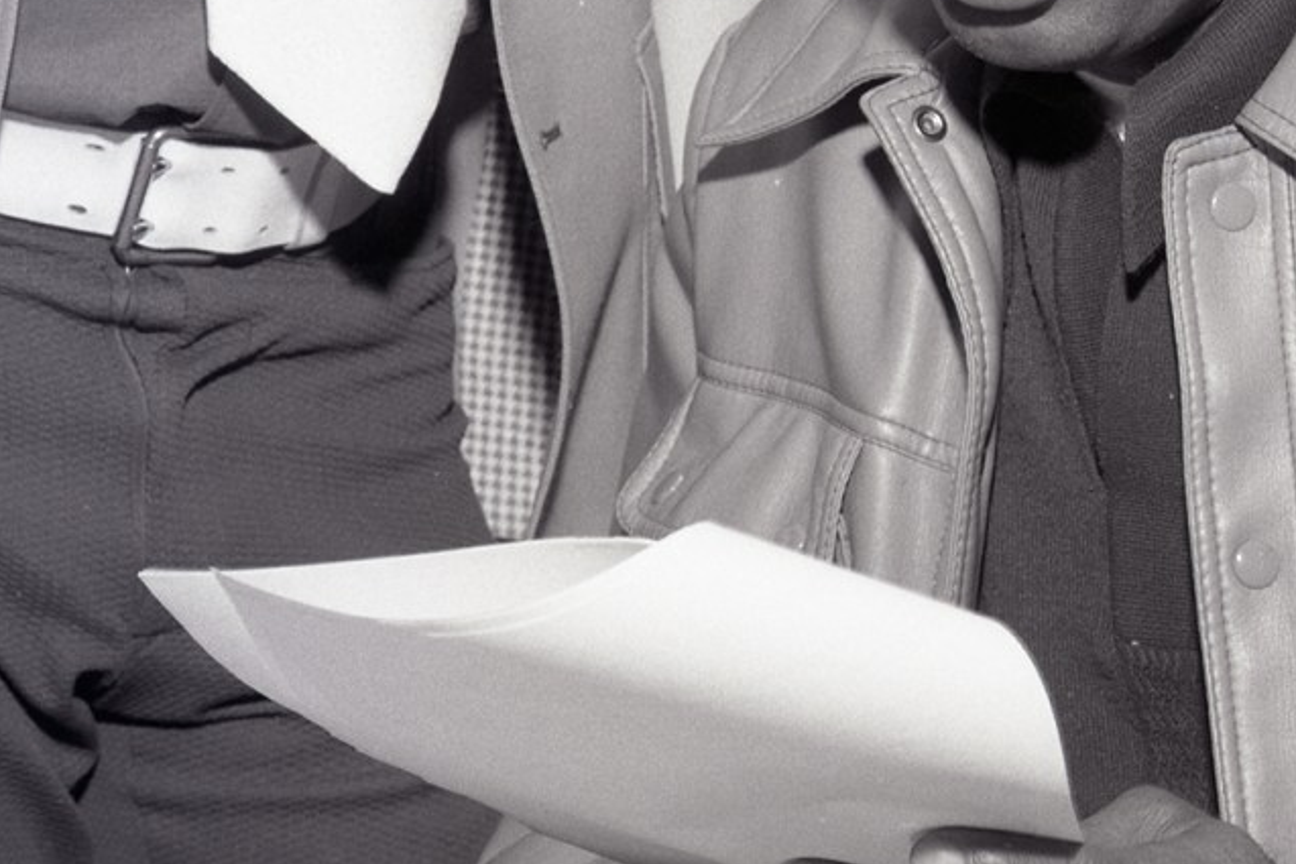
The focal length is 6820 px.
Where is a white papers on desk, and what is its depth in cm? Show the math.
Position in the image: (658, 696)
Edges: (149, 586), (1058, 761)
Size in the image = √((1058 - 149)² + (761 - 586)²) = 926 px
True size ≈ 23.1 cm
Depth = focal length · true size / size in the image = 6820 · 23.1 / 926 = 170.1 cm
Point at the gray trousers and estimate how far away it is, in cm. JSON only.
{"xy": [116, 495], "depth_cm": 223.0}
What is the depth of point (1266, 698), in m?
2.029
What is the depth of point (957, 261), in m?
2.124
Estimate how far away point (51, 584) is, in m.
2.230
